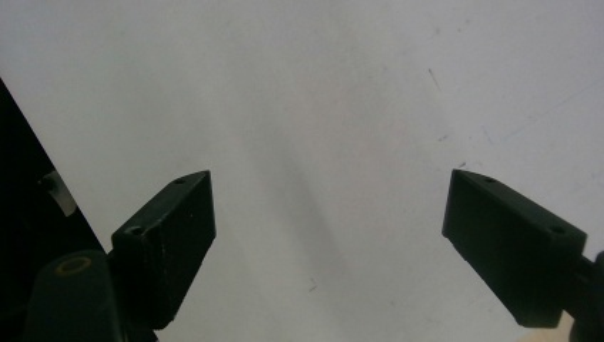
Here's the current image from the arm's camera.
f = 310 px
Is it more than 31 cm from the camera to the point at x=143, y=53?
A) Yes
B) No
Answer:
B
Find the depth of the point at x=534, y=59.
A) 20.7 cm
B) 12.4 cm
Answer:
A
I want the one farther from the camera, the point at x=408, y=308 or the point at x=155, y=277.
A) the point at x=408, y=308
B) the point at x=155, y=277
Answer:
A
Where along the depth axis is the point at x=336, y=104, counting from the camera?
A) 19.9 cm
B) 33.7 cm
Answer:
A
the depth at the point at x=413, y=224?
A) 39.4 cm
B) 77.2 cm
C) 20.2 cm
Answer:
C
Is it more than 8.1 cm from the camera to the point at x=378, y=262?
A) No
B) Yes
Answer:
B
